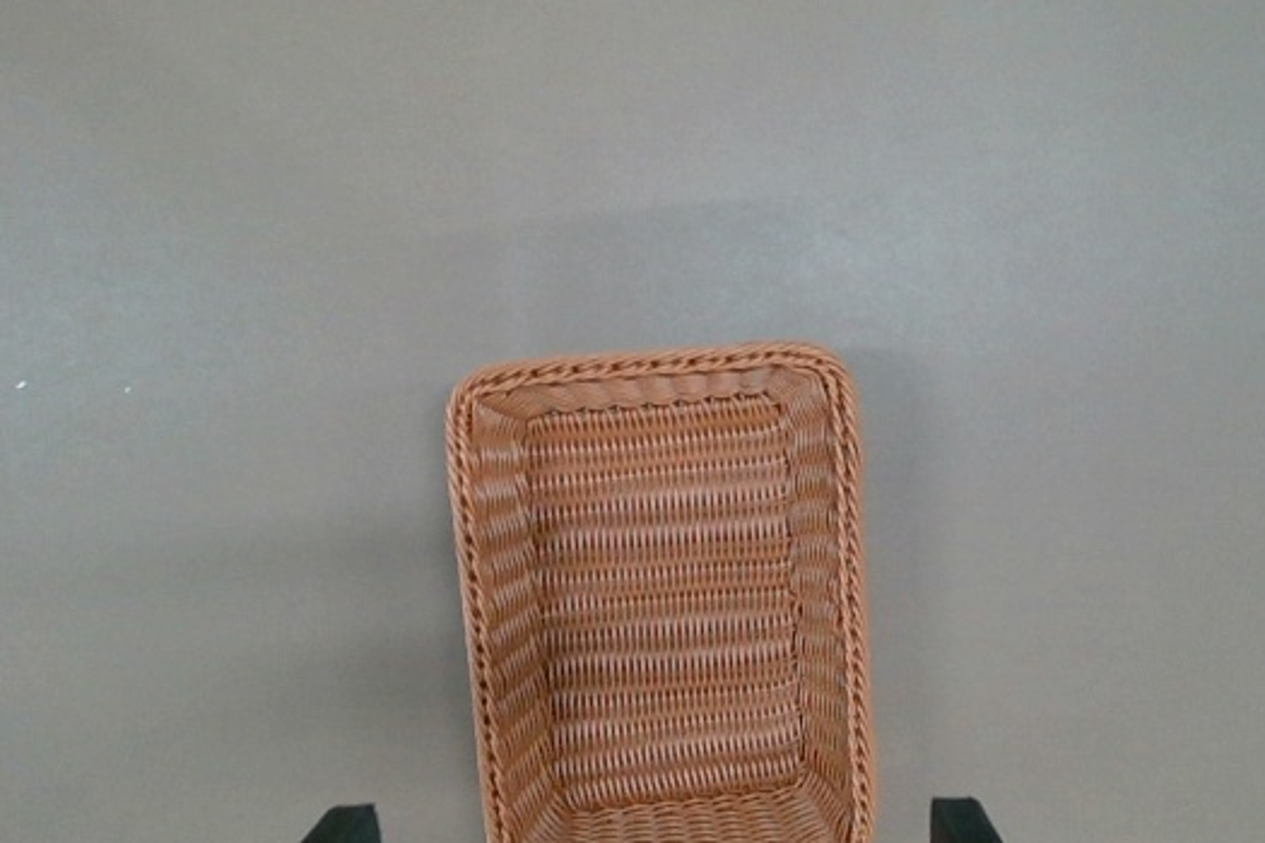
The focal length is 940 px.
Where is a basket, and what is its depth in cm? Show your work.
Location: (656, 504)
Edges: (467, 635), (864, 609)
Span in the image = sqrt((864 - 467)^2 + (635 - 609)^2) = 398 px
True span ≈ 24.2 cm
Depth = focal length * true span / span in the image = 940 * 24.2 / 398 = 57.2 cm
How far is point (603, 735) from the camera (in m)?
0.634
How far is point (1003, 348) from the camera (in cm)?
60.7
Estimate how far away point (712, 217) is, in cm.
59.5
